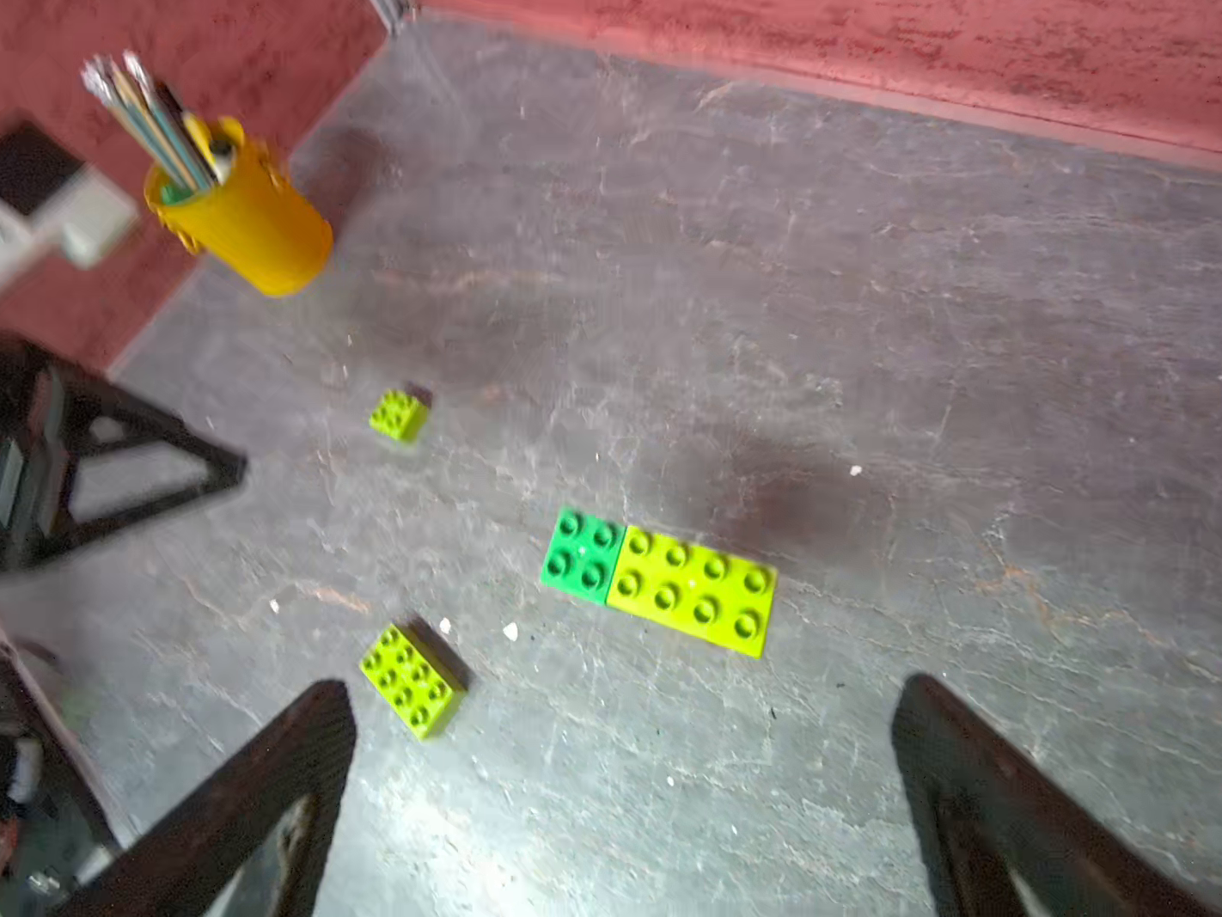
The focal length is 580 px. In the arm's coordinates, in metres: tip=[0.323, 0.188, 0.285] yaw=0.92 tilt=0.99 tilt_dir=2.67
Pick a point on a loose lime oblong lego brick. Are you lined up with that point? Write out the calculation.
Loose lime oblong lego brick: at (414, 680)
Spot straight below the gripper: (741, 731)
Offset right in the picture ≈ -0.196 m
Offset up in the picture ≈ 0.024 m
Picture right, in the arm's axes = (cos(yaw), sin(yaw)) = (cos(0.92), sin(0.92)) = (0.606, 0.796)
Picture up, in the arm's axes = (-sin(yaw), cos(yaw)) = (-0.796, 0.606)
Move = offset right × picture right + offset up × picture up = -0.196 × (0.606, 0.796) + 0.024 × (-0.796, 0.606) = (-0.138, -0.141) m
New position = tip + move = (0.323, 0.188) + (-0.138, -0.141) = (0.185, 0.047) m
Distance to move = √((-0.138)² + (-0.141)²) = 0.197 m
Lined up (within 0.02 m)? 0.197 ≥ 0.02, so no
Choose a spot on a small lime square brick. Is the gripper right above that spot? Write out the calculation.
Small lime square brick: at (398, 415)
Spot straight below the gripper: (741, 731)
Offset right in the picture ≈ -0.239 m
Offset up in the picture ≈ 0.196 m
Picture right, in the arm's axes = (cos(yaw), sin(yaw)) = (cos(0.92), sin(0.92)) = (0.606, 0.796)
Picture up, in the arm's axes = (-sin(yaw), cos(yaw)) = (-0.796, 0.606)
Move = offset right × picture right + offset up × picture up = -0.239 × (0.606, 0.796) + 0.196 × (-0.796, 0.606) = (-0.301, -0.071) m
New position = tip + move = (0.323, 0.188) + (-0.301, -0.071) = (0.022, 0.117) m
Distance to move = √((-0.301)² + (-0.071)²) = 0.309 m
Lined up (within 0.02 m)? 0.309 ≥ 0.02, so no
